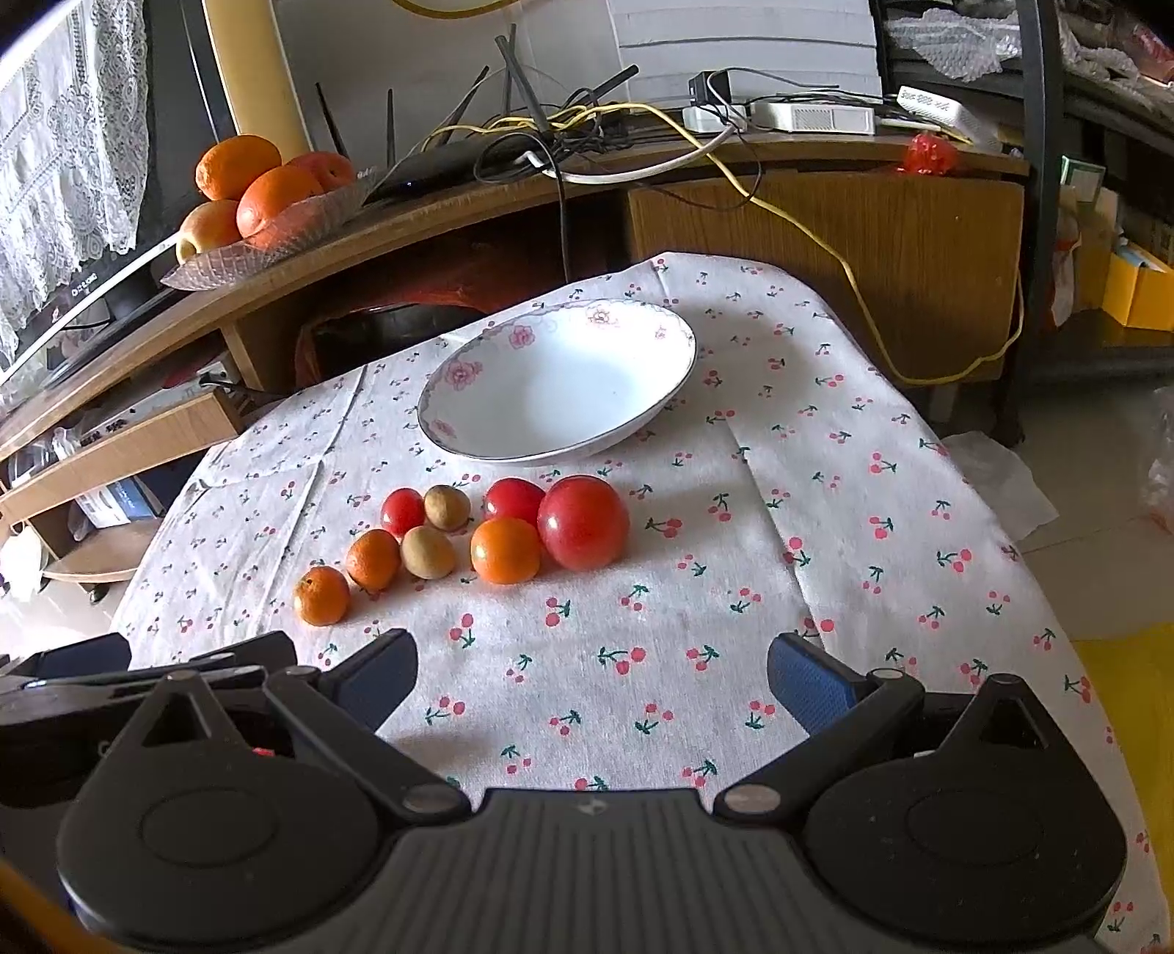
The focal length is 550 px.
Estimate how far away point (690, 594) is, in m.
0.231
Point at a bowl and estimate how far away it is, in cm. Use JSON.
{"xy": [557, 382], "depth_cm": 36.6}
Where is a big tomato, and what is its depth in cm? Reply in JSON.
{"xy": [582, 522], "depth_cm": 23.5}
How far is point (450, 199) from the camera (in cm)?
38.3
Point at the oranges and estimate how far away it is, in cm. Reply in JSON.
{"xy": [505, 551], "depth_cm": 24.3}
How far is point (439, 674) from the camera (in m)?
0.229
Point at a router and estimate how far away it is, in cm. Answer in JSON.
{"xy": [450, 164], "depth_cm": 45.7}
